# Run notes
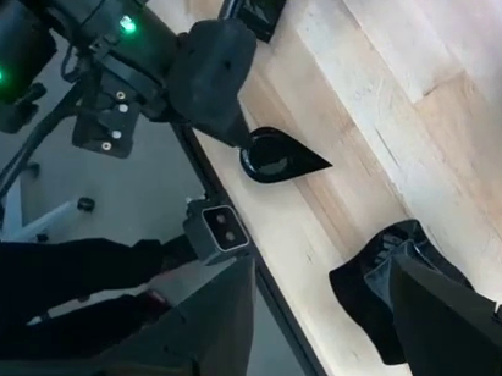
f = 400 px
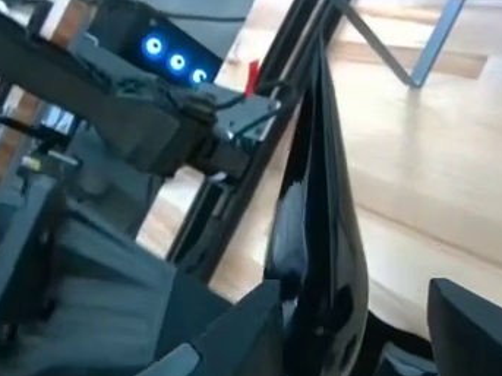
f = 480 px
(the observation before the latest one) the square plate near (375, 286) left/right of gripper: Right.
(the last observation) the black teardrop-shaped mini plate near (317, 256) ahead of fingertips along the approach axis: 1cm.
